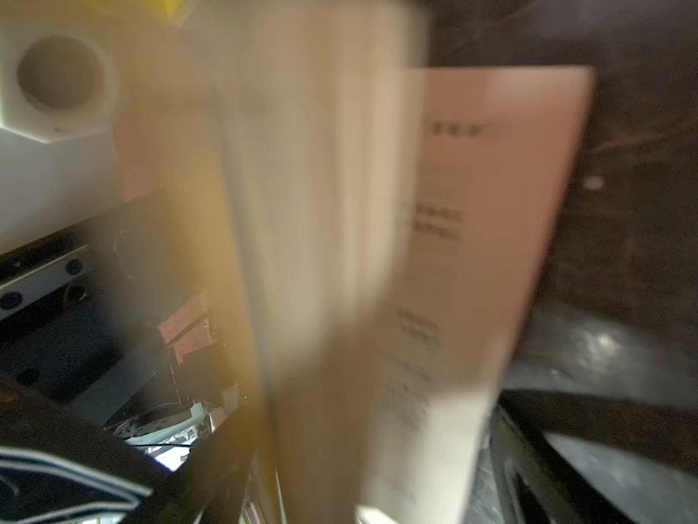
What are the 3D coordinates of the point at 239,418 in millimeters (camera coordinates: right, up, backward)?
(-32, -43, -90)

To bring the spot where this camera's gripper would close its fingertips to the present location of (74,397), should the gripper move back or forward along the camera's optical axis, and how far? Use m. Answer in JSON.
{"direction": "forward", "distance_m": 0.028}

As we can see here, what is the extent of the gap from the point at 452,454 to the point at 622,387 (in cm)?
6.1

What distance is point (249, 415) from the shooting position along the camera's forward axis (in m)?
0.095

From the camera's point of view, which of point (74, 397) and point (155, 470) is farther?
point (74, 397)

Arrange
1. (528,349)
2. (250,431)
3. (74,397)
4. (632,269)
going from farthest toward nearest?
(74,397) → (250,431) → (528,349) → (632,269)

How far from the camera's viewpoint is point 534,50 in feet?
0.189

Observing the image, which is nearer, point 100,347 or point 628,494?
point 628,494

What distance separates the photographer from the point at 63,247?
123 millimetres

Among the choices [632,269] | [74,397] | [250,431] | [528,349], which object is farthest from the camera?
[74,397]

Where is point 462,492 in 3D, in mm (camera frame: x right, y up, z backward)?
(41, -78, -105)

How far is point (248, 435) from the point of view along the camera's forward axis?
9.4cm

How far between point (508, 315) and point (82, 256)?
0.518ft

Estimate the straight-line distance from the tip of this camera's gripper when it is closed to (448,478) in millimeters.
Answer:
42

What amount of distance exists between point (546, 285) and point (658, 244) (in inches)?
0.83

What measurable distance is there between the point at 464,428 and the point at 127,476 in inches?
3.65

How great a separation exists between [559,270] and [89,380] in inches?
6.81

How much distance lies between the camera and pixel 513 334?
7.6 cm

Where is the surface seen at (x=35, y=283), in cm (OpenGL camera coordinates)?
(-11.3, -0.7, -11.6)

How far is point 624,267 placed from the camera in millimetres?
54

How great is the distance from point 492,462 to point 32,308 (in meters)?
0.171

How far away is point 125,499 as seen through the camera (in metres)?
0.074

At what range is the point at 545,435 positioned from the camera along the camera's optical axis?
0.250ft

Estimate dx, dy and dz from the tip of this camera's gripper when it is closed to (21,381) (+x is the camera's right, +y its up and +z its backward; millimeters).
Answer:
(-126, 7, -23)

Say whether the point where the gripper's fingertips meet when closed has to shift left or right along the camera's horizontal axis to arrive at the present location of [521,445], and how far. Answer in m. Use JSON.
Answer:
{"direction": "right", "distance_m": 0.038}

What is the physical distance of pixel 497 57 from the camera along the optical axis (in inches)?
2.49
